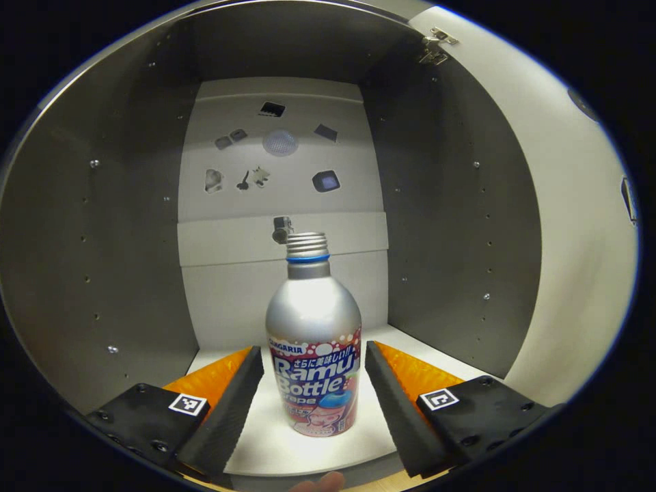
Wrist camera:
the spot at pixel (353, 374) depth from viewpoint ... 12.1 centimeters
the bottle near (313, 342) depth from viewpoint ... 10.6 centimeters
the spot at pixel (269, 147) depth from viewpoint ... 33.5 centimeters
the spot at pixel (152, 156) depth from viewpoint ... 18.4 centimeters
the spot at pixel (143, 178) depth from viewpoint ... 17.0 centimeters
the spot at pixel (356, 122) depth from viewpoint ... 38.6 centimeters
